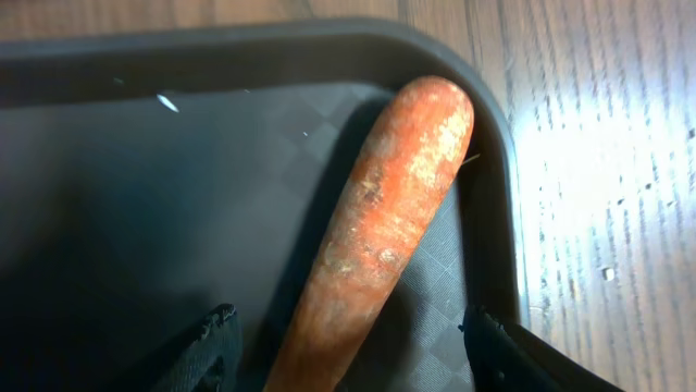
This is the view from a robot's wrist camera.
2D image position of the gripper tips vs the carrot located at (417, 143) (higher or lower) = Lower
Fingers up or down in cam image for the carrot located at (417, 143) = Up
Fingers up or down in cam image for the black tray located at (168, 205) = Up
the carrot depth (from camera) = 95 millimetres
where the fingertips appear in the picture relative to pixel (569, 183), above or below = Below
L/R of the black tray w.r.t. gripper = Left
